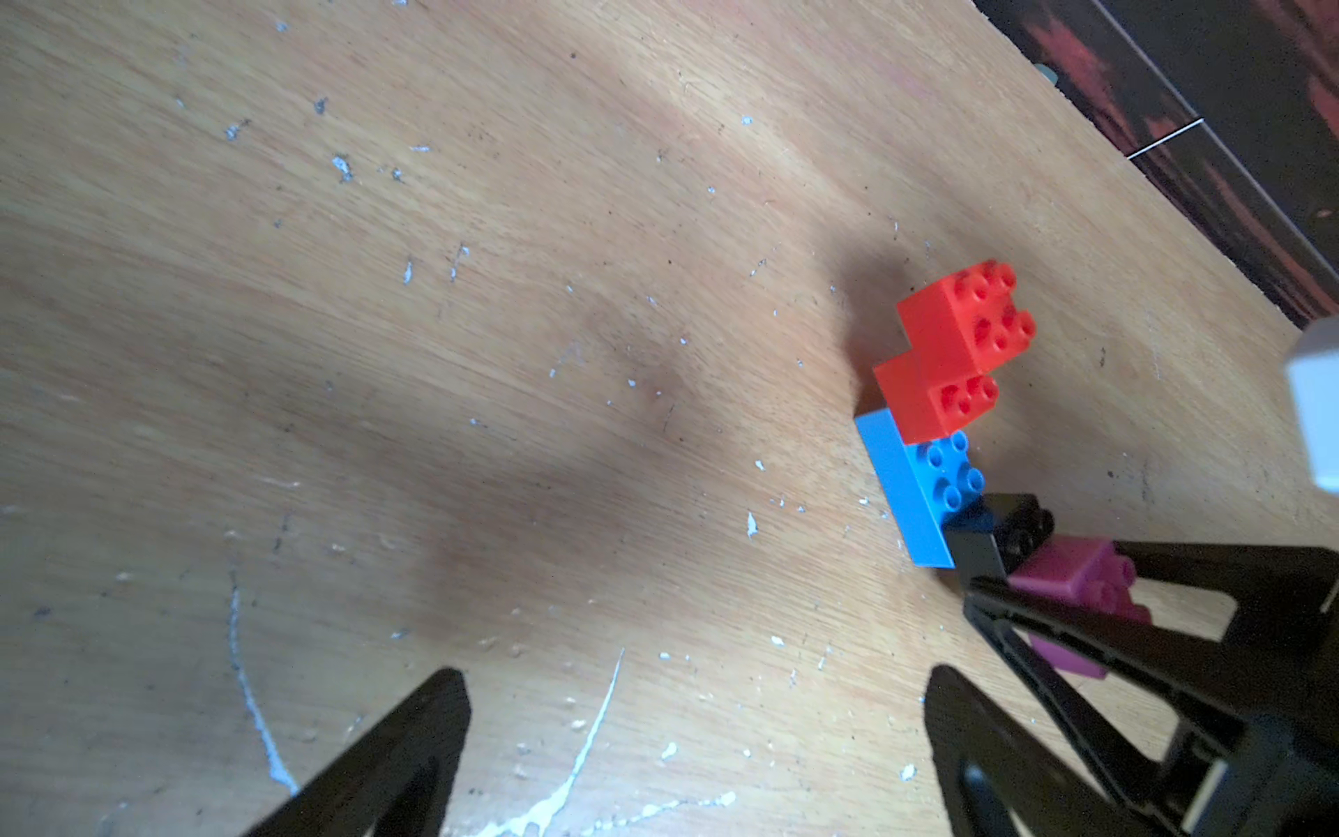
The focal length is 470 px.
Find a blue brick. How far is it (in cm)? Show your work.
Location: (932, 480)
Endpoints: (888, 499), (970, 465)
Apparent size = √((970 − 888)² + (499 − 465)²) = 89 px
Real size ≈ 3.5 cm
Depth = focal length × real size / apparent size = 470 × 3.5 / 89 = 18.5 cm
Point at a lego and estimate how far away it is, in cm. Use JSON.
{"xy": [1076, 570], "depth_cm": 16.0}
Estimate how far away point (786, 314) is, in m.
0.20
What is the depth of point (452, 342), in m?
0.14
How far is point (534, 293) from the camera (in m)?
0.15
